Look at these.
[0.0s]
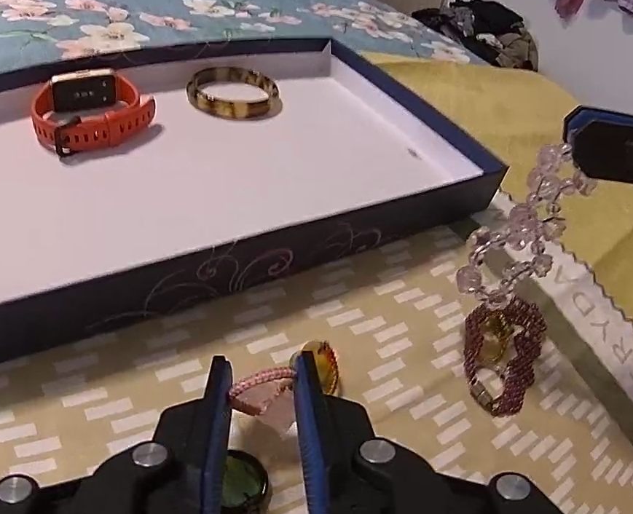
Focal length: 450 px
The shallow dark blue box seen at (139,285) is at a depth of 14 centimeters.
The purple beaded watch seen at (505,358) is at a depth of 18 centimeters.
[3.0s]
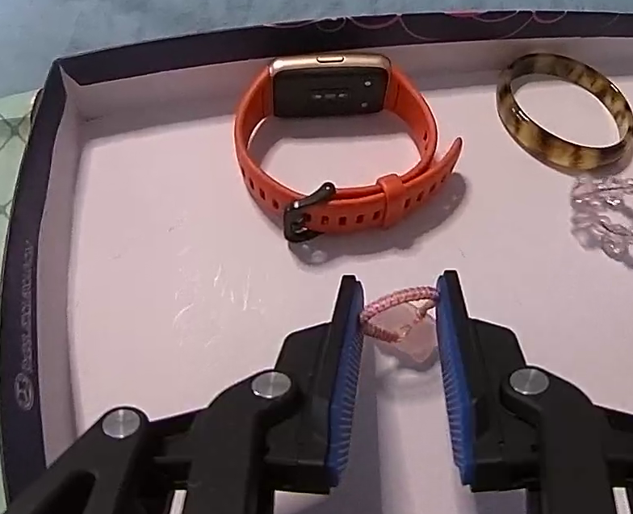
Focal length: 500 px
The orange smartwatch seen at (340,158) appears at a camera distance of 17 centimeters.
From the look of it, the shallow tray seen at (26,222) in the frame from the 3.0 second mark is 12 centimeters from the camera.
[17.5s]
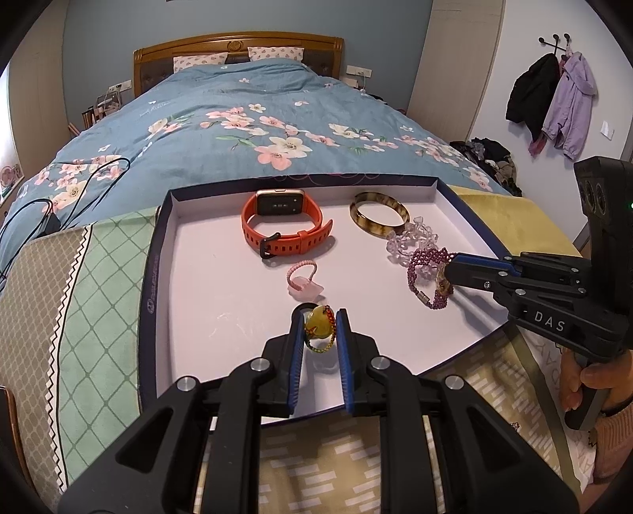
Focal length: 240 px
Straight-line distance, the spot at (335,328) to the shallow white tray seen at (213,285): 10 centimeters.
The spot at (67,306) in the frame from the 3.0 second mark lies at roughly 14 centimeters from the camera.
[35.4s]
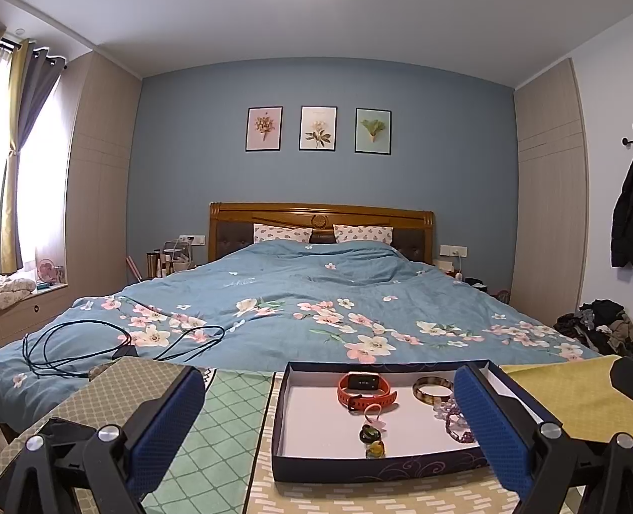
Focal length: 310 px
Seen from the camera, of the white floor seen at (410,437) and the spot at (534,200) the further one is the spot at (534,200).
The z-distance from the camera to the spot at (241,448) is 25 centimeters.
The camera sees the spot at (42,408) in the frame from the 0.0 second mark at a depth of 12 centimeters.
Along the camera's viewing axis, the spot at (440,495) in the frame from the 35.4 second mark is 19 centimeters out.
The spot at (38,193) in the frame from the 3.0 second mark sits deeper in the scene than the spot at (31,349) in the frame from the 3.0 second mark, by 2 centimeters.
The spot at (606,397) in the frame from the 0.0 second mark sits 18 centimeters from the camera.
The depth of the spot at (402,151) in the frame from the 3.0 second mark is 17 centimeters.
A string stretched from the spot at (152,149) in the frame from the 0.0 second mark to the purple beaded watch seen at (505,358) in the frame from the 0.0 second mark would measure 21 centimeters.
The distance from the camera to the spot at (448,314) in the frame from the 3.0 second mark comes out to 11 centimeters.
